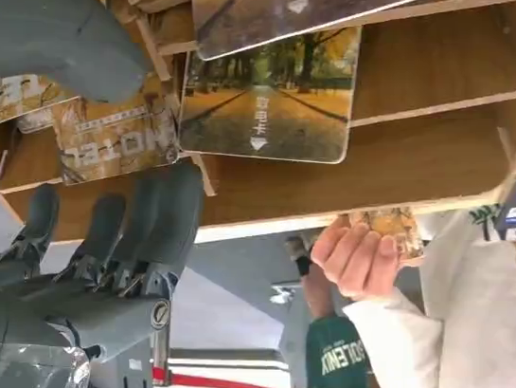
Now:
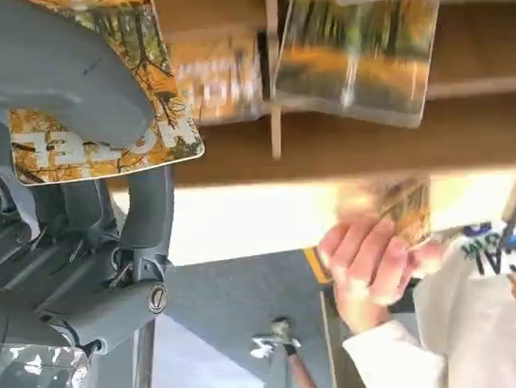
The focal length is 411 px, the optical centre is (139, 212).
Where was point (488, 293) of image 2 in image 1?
[491, 260]
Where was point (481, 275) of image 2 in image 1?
[486, 242]
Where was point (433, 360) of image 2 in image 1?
[424, 328]
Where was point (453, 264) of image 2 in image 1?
[459, 230]
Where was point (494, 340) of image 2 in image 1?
[493, 306]
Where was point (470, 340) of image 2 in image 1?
[469, 306]
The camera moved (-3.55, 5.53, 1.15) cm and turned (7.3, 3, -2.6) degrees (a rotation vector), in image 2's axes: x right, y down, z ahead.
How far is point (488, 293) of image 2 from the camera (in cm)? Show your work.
Match in image 1: (491, 260)
Lens distortion: too large to triangulate
Depth by eye ~ 65.8 cm
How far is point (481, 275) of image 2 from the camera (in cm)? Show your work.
Match in image 1: (486, 242)
Lens distortion: too large to triangulate
Depth by eye ~ 67.7 cm
